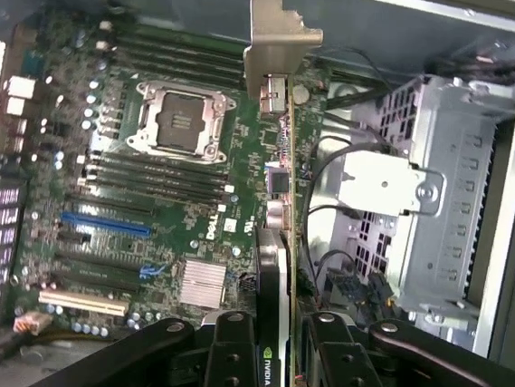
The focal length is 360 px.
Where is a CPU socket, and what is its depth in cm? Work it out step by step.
Location: (181, 116)
Endpoints: (140, 115), (221, 129)
Span in pixels = √((221 − 140)² + (129 − 115)²) = 82 px
True span ≈ 8.4 cm
Depth = focal length × true span ÷ span in pixels = 360 × 8.4 ÷ 82 = 36.9 cm
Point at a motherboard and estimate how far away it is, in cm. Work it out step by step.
Location: (155, 166)
Endpoints: (118, 331), (180, 31)
Span in pixels = √((180 − 118)² + (331 − 31)²) = 306 px
True span ≈ 31.3 cm
Depth = focal length × true span ÷ span in pixels = 360 × 31.3 ÷ 306 = 36.8 cm
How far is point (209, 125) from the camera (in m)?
0.363
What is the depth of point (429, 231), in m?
0.297
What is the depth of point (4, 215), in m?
0.336
